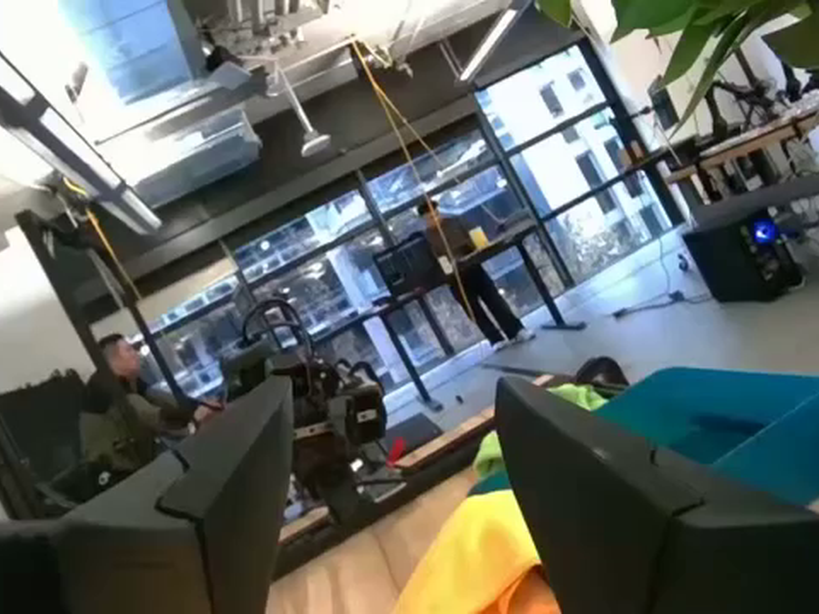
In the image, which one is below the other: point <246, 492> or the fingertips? Point <246, 492> appears below the fingertips in the image.
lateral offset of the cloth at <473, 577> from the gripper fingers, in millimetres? It comes to 78 millimetres to the right.
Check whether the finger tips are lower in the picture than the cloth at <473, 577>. No.
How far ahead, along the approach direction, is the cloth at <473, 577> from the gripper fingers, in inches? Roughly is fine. 9 inches ahead.
